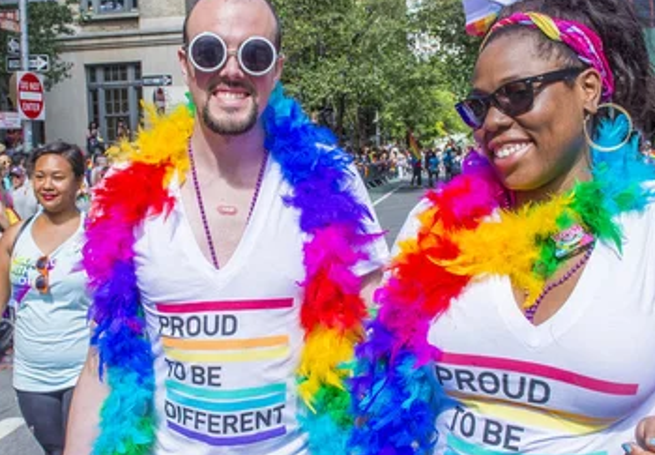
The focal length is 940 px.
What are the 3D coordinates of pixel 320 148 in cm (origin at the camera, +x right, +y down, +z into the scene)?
(-2, -21, 259)

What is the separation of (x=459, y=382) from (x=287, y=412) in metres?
0.49

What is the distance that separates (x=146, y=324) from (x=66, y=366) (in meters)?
1.77

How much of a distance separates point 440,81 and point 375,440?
3409 cm

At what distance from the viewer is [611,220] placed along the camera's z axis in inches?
76.4

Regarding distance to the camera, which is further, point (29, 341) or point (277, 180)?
point (29, 341)

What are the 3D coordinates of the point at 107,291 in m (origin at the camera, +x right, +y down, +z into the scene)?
(-0.57, 0.16, 2.39)

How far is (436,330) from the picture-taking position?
2022mm

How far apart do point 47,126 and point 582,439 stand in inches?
1277

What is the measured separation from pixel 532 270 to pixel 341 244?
1.84 feet

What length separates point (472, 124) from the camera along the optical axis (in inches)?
85.2

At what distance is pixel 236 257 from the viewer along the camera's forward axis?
2310 mm

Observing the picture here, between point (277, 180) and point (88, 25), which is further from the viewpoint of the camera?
point (88, 25)

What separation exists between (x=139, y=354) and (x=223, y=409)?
0.30 meters

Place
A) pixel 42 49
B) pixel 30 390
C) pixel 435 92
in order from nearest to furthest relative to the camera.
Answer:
pixel 30 390 → pixel 42 49 → pixel 435 92

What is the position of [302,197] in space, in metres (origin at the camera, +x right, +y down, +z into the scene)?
(-0.07, -0.08, 2.44)

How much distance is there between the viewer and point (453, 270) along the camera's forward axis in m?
2.07

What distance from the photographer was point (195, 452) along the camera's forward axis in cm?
223

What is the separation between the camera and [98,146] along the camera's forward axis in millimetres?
25064

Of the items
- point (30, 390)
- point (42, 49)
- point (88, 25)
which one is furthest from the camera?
point (88, 25)

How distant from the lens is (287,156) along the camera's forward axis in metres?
2.53

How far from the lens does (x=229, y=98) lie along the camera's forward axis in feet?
7.80
